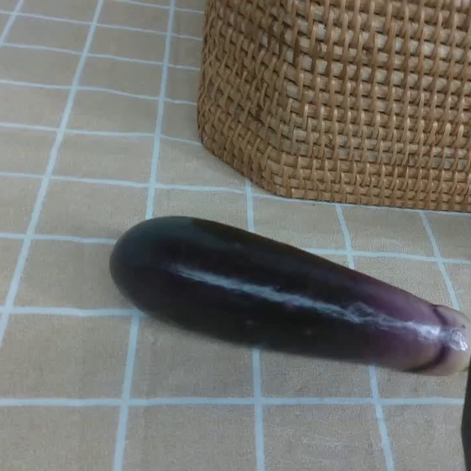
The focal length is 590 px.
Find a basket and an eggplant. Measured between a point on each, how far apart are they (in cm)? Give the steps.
Basket: pixel (444, 98), depth ≈ 27.0 cm
Eggplant: pixel (280, 301), depth ≈ 21.4 cm
Difference in the image plane ≈ 11.3 cm
Depth difference = 27.0 - 21.4 = 5.6 cm
Straight-line distance = √(difference in the image plane² + depth difference²) = √(11.3² + 5.6²) = 12.6 cm
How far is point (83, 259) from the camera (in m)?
0.259
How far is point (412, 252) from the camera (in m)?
0.310
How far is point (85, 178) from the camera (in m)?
0.296
